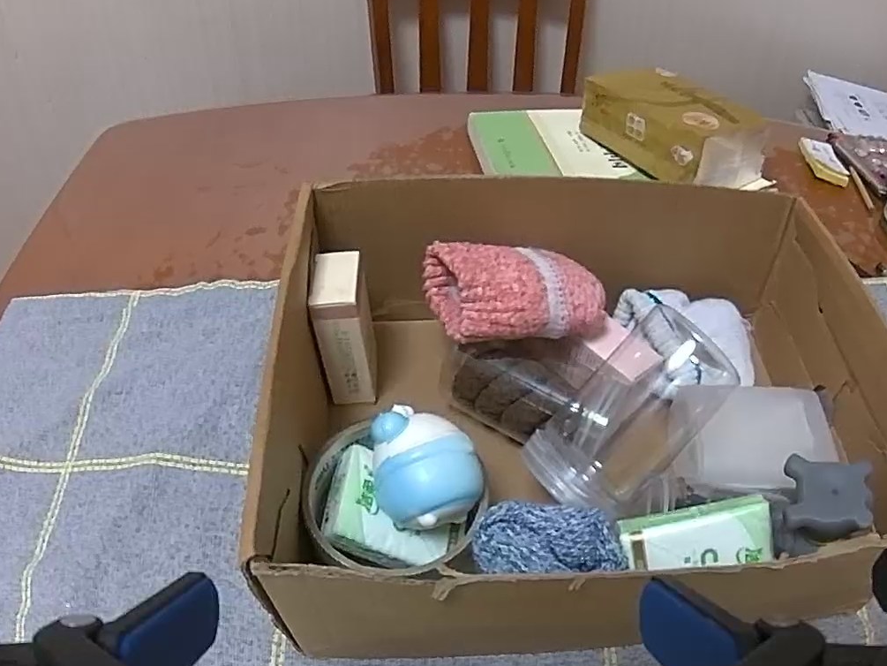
Is the light blue toy at (429, 478)'s width under 0.063 meters? (yes/no) yes
If I'm looking through this camera, how far away is the cardboard box at (757, 251)? Round it. Reply in plain English. From the lens, the cardboard box at (757, 251) is about 0.36 meters away.
How long does the pink knitted cloth at (483, 291) measure from end to end? Round it. Reply in plain English. The actual length of the pink knitted cloth at (483, 291) is close to 0.09 meters.
From where the camera stands, is the light blue toy at (429, 478) or the pink knitted cloth at (483, 291) closer? Reply in plain English. Depth-wise, of the light blue toy at (429, 478) and the pink knitted cloth at (483, 291), the nearer is the light blue toy.
